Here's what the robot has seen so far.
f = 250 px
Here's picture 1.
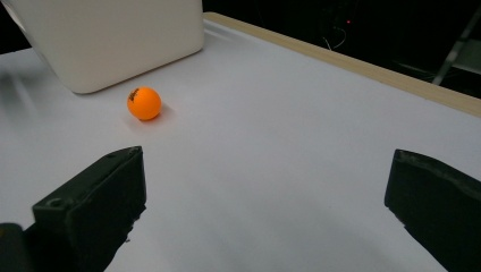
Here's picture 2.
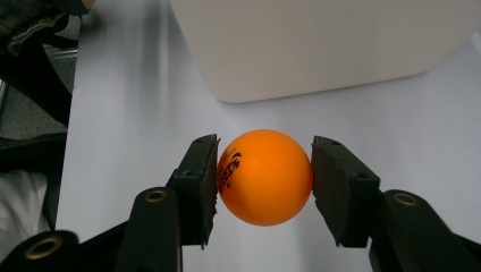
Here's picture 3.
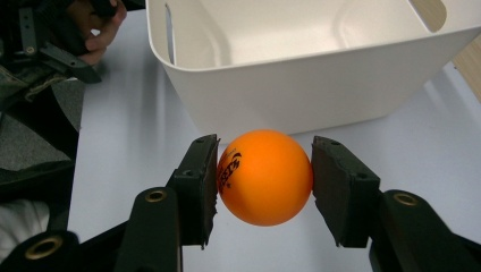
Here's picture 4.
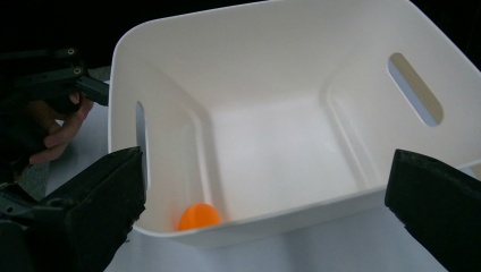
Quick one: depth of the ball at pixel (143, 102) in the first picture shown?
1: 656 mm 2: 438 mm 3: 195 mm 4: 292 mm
4
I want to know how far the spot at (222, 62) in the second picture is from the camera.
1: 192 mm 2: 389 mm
1
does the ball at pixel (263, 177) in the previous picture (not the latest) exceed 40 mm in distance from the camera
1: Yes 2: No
1
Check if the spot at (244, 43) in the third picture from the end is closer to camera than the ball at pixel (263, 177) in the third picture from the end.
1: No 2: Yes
1
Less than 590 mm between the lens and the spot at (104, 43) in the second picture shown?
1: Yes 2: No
1
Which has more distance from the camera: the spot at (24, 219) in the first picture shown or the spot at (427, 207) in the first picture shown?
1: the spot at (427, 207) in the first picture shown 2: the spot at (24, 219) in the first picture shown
2
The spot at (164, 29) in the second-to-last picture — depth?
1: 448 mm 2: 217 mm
2
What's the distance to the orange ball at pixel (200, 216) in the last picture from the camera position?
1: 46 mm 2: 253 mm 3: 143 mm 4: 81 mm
2
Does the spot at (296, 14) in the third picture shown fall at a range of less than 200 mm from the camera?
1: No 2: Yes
1
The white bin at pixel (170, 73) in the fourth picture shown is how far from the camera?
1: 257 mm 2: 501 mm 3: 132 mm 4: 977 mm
1
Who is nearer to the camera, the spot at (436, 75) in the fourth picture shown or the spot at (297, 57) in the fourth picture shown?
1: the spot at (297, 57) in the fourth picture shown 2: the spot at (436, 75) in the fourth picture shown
2
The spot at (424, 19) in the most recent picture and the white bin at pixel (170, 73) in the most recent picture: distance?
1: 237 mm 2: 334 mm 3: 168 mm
1
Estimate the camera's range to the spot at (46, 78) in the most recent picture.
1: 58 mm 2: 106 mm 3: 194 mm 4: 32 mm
3
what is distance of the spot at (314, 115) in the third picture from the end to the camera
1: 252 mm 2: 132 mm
1
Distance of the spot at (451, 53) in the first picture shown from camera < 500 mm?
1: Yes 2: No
2
